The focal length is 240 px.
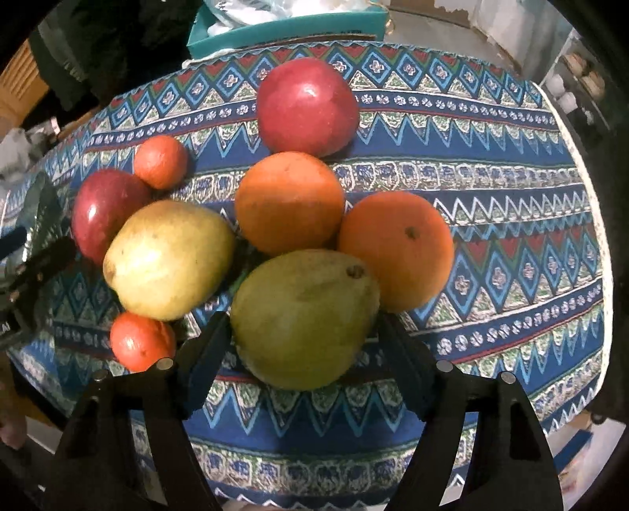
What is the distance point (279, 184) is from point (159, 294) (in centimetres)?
8.1

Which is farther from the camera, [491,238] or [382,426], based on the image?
[491,238]

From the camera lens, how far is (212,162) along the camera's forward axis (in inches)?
7.07

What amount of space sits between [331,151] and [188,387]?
149 millimetres

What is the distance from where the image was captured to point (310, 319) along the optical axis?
82mm

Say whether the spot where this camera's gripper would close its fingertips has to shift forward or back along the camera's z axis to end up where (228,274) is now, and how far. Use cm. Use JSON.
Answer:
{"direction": "forward", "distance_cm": 3.0}

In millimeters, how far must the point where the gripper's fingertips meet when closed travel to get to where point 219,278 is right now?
54

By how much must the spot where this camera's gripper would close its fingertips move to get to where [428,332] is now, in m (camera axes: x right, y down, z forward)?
(0.079, 0.014, 0.007)

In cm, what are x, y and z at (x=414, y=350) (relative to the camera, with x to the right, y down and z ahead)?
(4.0, 3.5, 7.7)

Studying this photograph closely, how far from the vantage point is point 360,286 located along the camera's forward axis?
0.087 m

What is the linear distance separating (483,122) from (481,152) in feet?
0.140

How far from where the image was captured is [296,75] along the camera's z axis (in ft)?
0.364

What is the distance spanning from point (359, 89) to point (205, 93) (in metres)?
0.149

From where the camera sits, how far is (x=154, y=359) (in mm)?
112

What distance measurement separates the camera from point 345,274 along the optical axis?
8.8cm

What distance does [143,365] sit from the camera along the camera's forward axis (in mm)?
110

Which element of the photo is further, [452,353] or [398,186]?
[398,186]

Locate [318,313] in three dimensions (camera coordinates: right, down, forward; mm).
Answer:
(5, 20, 82)

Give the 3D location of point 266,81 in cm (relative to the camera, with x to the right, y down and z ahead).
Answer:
(-2.3, -10.5, 11.9)

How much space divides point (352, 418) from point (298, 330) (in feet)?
0.282

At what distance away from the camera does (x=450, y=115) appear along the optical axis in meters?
0.169

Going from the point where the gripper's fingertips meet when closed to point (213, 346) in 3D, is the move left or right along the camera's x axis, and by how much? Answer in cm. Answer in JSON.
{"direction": "left", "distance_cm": 3.6}

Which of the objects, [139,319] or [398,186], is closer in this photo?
[139,319]

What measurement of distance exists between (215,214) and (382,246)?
94 millimetres

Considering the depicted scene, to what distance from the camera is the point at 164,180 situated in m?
0.153

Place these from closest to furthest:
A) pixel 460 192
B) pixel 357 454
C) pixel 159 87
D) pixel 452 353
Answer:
pixel 357 454 < pixel 452 353 < pixel 460 192 < pixel 159 87

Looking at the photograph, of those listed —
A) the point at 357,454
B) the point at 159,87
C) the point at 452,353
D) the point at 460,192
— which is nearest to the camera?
the point at 357,454
